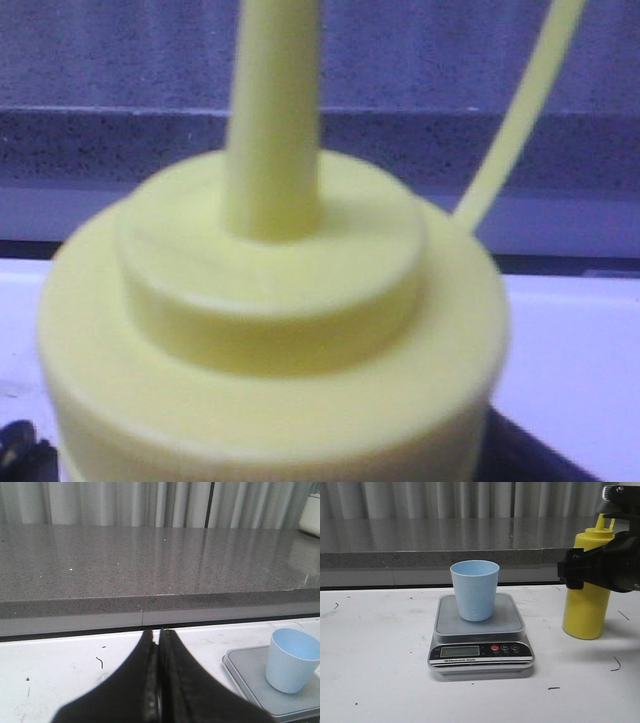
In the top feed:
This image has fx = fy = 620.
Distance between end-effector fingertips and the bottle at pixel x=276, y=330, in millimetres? around 63 millimetres
